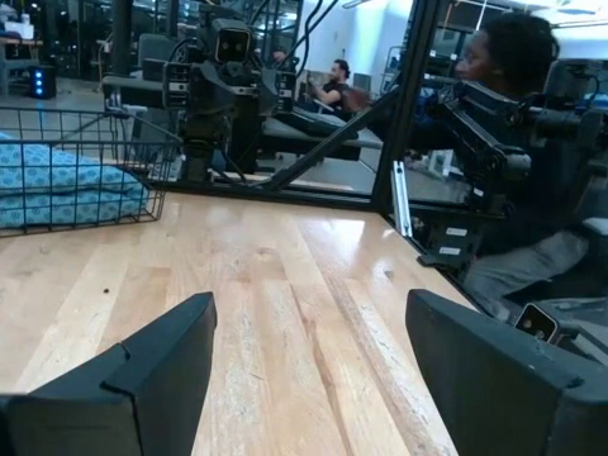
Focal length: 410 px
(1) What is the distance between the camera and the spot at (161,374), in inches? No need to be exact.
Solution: about 3 in
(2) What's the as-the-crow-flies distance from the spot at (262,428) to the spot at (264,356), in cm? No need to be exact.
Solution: about 8 cm
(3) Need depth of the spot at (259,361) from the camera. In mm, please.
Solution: about 343 mm
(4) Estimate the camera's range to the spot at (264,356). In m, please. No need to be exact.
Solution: about 0.35 m
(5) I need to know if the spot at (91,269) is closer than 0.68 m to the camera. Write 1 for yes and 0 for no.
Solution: 1
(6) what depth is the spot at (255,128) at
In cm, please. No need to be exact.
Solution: about 109 cm
